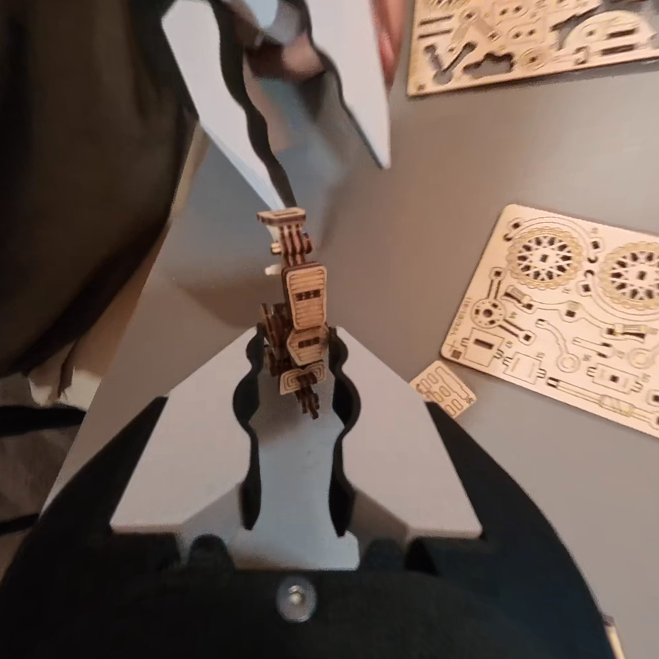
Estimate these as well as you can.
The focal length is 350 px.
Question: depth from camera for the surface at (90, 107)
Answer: 26.7 centimetres

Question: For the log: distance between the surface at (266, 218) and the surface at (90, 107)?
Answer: 25.0 centimetres

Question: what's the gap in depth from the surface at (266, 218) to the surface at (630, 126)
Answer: 7.6 centimetres

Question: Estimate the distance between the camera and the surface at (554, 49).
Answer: 21.9 centimetres

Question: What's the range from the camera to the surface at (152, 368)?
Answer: 22.6 centimetres

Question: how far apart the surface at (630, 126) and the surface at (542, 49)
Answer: 6.5 centimetres

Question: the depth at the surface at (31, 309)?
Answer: 26.4 centimetres

